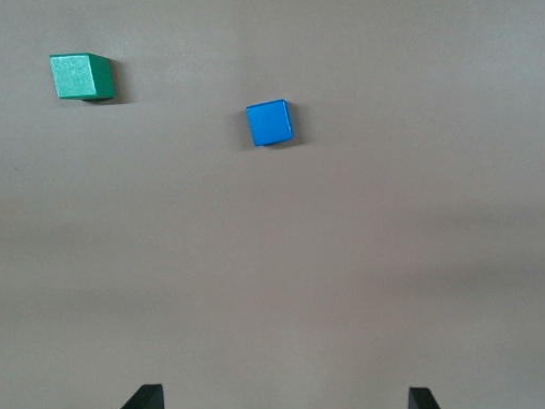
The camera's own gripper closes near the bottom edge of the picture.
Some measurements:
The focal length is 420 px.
**Shift needed to aim at the blue block @ (268, 118), excluding any forward motion (millimeters)? Leave out the unit. Use signs: + is right and up.**
(-48, +177)

**Say the depth of the blue block @ (268, 118). In millimeters, please. Leave out the unit.**
521

